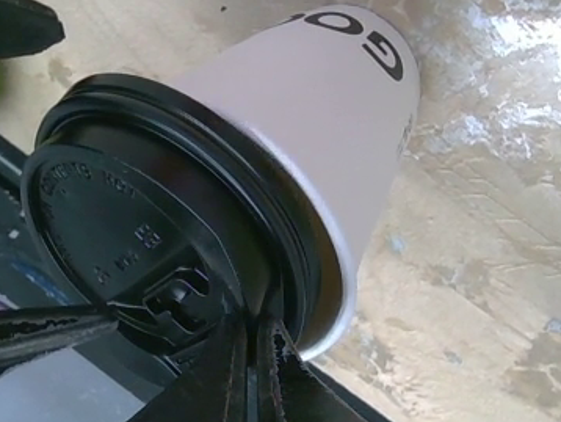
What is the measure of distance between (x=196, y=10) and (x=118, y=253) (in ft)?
0.47

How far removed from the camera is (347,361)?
13.31 inches

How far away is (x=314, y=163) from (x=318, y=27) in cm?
6.9

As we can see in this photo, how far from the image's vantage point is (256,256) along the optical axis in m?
0.13

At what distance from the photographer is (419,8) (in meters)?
0.22

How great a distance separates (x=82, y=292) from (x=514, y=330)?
0.19m

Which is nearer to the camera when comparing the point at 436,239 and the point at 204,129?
the point at 204,129

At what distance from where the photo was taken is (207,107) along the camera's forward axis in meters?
0.13

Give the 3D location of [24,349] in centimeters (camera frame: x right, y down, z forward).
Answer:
(-5.7, 3.0, 13.2)

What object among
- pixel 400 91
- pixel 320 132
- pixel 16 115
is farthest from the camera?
pixel 16 115

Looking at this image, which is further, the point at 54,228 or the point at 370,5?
the point at 370,5

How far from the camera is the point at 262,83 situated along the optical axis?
0.503 ft

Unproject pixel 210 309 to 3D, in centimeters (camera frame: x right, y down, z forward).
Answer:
(-1.6, 2.3, 13.9)

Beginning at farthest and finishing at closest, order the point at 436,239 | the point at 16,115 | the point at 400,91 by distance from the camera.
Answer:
the point at 16,115 → the point at 436,239 → the point at 400,91

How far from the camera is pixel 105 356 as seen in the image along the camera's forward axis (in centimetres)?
43.6

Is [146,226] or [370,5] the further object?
[370,5]

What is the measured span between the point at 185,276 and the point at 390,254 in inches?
6.38

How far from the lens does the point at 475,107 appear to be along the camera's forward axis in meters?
0.23

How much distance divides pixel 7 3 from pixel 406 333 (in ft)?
0.75

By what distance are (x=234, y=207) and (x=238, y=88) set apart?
0.03m

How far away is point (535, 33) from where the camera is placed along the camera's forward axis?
20.6 centimetres

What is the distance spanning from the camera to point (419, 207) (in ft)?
0.86

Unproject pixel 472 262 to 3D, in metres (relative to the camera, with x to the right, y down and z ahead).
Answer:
(0.082, 0.022, 0.266)
